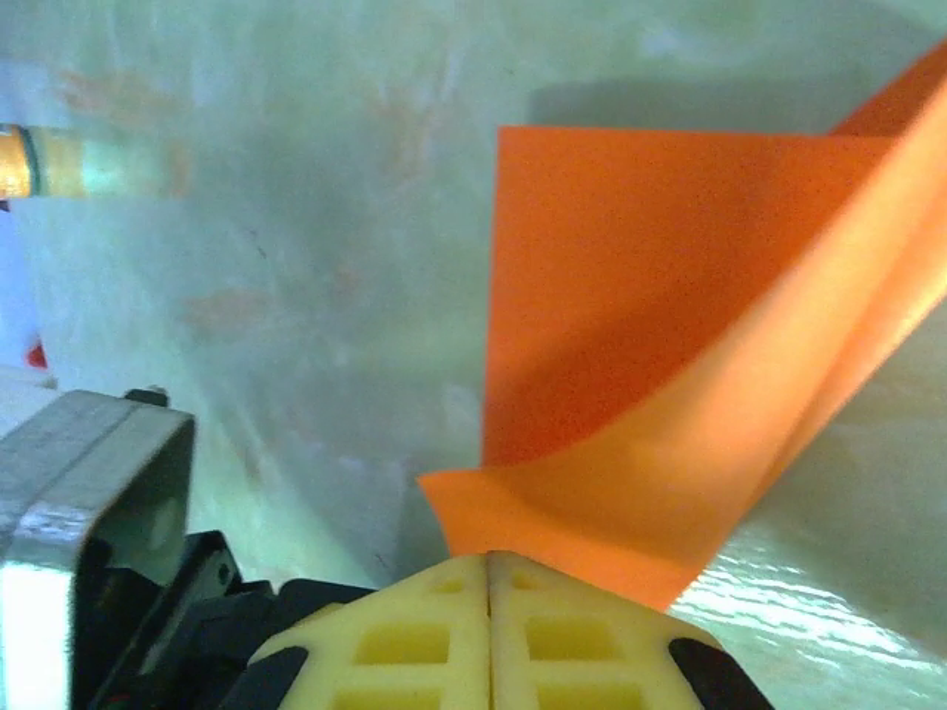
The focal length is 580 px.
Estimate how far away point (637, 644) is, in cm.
6.3
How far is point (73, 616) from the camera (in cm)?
9.2
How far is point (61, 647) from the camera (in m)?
0.094
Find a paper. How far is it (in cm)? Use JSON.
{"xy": [702, 289], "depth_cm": 9.1}
